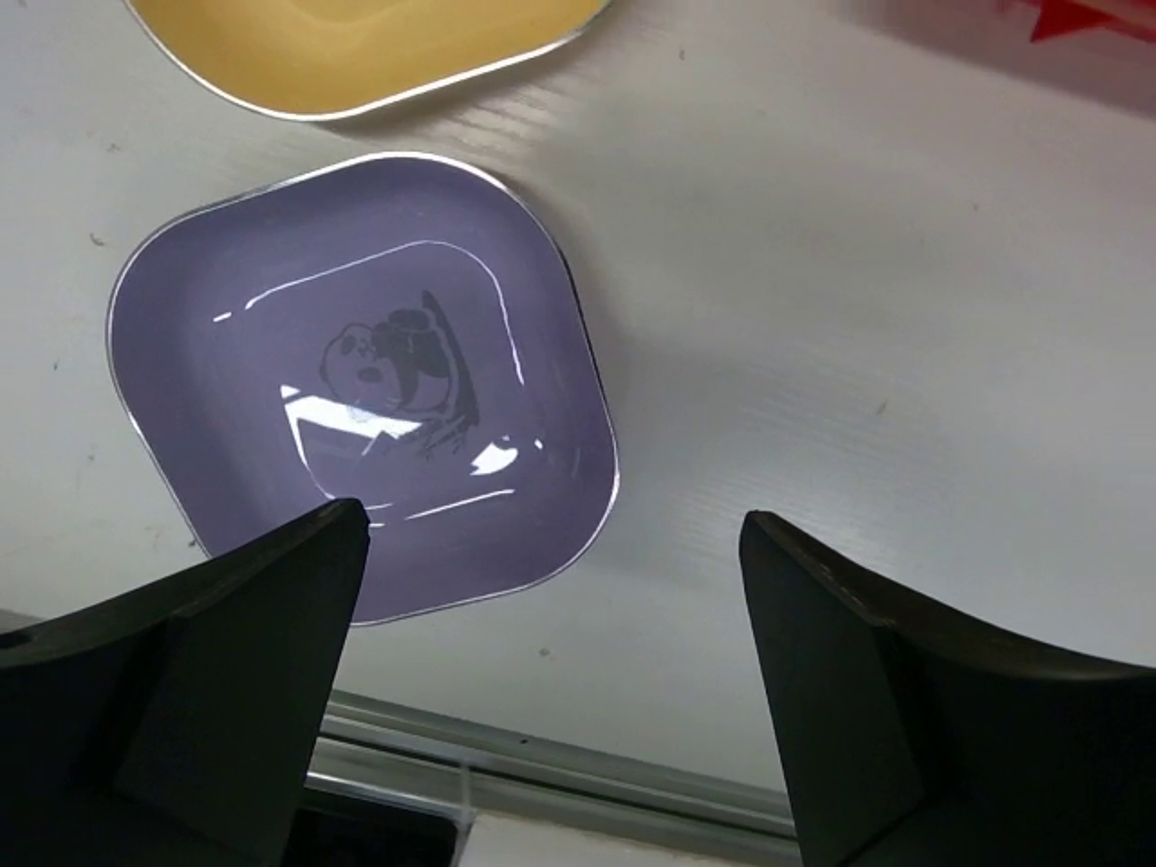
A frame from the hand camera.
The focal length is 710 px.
If someone accidentally deleted half the image and the part of the lavender dish located at (358, 329) survived, which half went, left or right?
[A] right
[B] left
[A] right
Assuming x increases rightward, does the yellow dish located at (286, 58) have a larger x-coordinate than the image's centre pixel?
[A] yes
[B] no
[B] no
To move the lavender dish located at (358, 329) toward the frame edge it is already nearest, should the wrist yaw right or left?
[A] right
[B] left
[A] right
